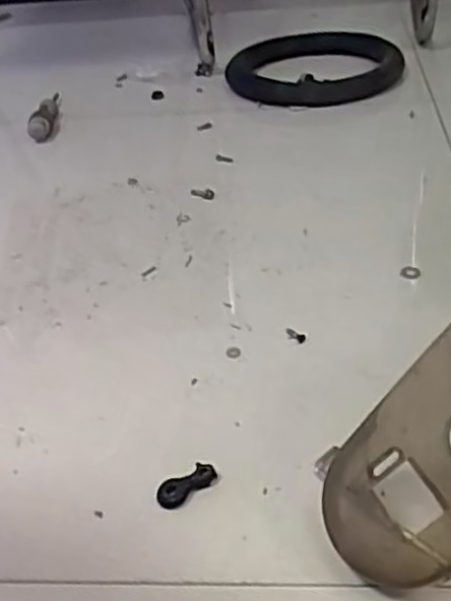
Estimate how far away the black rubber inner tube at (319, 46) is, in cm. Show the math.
Edges: (225, 68), (405, 68)
Real span ≈ 29.7 cm
Span in pixels = 405 − 225 = 180 px
Focal length ≈ 710 px
Depth = focal length × real span ÷ span in pixels = 710 × 29.7 ÷ 180 = 117.2 cm
